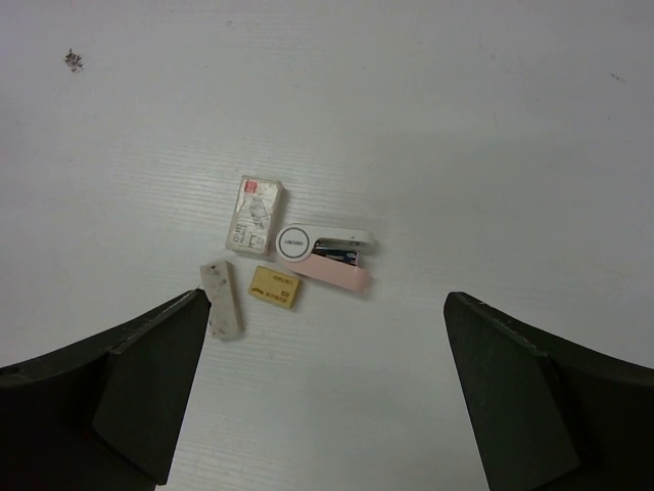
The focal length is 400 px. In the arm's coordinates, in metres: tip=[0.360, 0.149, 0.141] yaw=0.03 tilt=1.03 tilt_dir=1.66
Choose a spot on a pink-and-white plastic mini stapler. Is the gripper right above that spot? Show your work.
Pink-and-white plastic mini stapler: at (321, 253)
Where the gripper would land: (346, 306)
Offset right in the picture: about -0.015 m
Offset up in the picture: about 0.035 m
Picture right, in the arm's axes = (cos(yaw), sin(yaw)) = (cos(0.03), sin(0.03)) = (1.000, 0.030)
Picture up, in the arm's axes = (-sin(yaw), cos(yaw)) = (-0.030, 1.000)
Move = offset right * picture right + offset up * picture up = -0.015 * (1.000, 0.030) + 0.035 * (-0.030, 1.000) = (-0.016, 0.035) m
Goal = tip + move = (0.360, 0.149) + (-0.016, 0.035) = (0.344, 0.184) m
Distance to move = sqrt((-0.016)^2 + 0.035^2) = 0.038 m
Lined up (within 0.02 m)? 0.038 >= 0.02, so no
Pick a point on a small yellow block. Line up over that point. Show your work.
Small yellow block: at (273, 286)
Where the gripper would land: (346, 306)
Offset right in the picture: about -0.050 m
Offset up in the picture: about 0.013 m
Picture right, in the arm's axes = (cos(yaw), sin(yaw)) = (cos(0.03), sin(0.03)) = (1.000, 0.030)
Picture up, in the arm's axes = (-sin(yaw), cos(yaw)) = (-0.030, 1.000)
Move = offset right * picture right + offset up * picture up = -0.050 * (1.000, 0.030) + 0.013 * (-0.030, 1.000) = (-0.050, 0.011) m
Goal = tip + move = (0.360, 0.149) + (-0.050, 0.011) = (0.310, 0.160) m
Distance to move = sqrt((-0.050)^2 + 0.011^2) = 0.051 m
Already lined up (within 0.02 m)? 0.051 >= 0.02, so no
